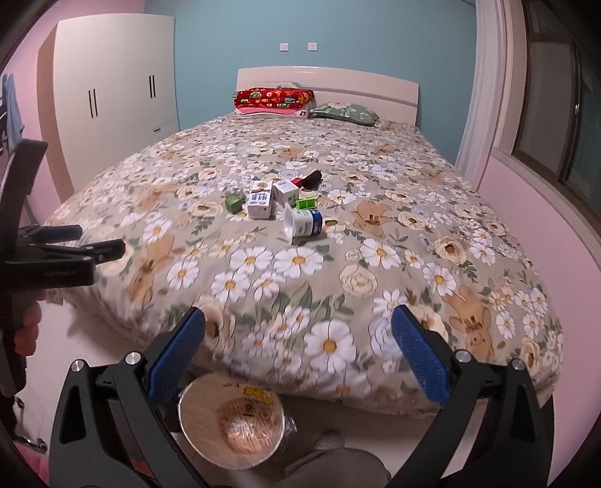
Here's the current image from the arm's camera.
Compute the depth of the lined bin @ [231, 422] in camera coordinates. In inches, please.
About 22.3 in.

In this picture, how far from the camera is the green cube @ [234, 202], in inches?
Depth: 20.6 in.

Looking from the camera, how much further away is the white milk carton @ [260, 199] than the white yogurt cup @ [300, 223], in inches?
Depth difference is 3.8 in.

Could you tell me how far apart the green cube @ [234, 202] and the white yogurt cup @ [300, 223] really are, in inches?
I get 7.7 in.

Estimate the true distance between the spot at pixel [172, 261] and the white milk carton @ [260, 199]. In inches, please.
9.4 in or so.

